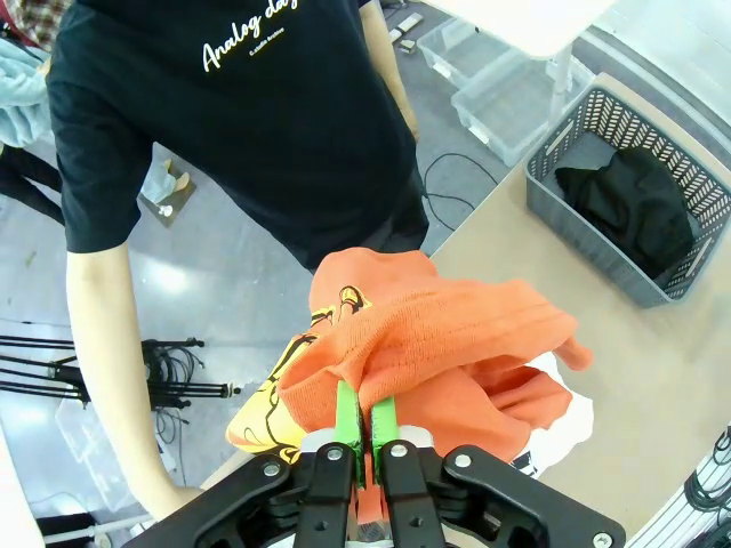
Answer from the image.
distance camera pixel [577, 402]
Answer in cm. Its depth is about 52.1 centimetres.
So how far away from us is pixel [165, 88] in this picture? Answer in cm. The camera is 35.8 centimetres from pixel [165, 88].
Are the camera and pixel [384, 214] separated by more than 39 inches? No
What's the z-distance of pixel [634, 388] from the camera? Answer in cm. Approximately 53.2 centimetres.
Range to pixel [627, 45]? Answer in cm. 144.9 centimetres, roughly.
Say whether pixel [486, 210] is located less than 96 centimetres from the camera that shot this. Yes
